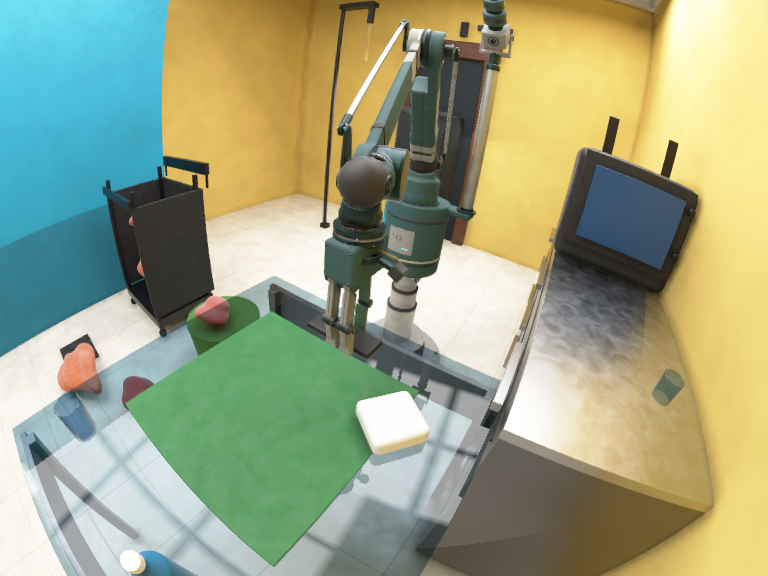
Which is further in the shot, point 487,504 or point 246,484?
point 487,504

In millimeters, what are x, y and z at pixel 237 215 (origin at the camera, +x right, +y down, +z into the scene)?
(-1758, -870, 3667)

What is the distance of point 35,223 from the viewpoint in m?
1.294

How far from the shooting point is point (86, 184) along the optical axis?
1565 millimetres

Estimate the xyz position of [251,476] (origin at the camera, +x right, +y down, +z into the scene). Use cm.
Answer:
(-25.6, 36.5, 53.8)

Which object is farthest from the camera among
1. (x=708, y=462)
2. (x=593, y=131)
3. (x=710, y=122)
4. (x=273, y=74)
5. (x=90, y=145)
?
(x=273, y=74)

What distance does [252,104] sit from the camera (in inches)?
130.46

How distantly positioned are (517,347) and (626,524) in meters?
0.589

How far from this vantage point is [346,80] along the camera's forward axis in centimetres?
350.5

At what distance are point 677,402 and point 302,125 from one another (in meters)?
4.720

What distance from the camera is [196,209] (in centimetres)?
169.6

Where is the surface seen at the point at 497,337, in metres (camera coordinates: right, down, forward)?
(0.796, 0.347, 2.226)

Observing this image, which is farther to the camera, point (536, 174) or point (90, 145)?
point (536, 174)

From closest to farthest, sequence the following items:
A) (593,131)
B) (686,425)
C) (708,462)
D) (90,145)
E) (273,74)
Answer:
(708,462) → (686,425) → (90,145) → (593,131) → (273,74)

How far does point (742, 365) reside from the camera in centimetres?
43.9

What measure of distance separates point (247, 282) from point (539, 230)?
2.790 metres

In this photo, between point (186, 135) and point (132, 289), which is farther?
point (186, 135)

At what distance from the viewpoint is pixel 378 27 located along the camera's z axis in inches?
118.35

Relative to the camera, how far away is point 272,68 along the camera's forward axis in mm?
3287

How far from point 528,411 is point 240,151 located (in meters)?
3.979

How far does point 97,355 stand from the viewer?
4.887ft

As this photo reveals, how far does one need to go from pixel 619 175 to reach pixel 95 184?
3.015 metres

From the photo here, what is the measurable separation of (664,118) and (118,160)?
3.760 m
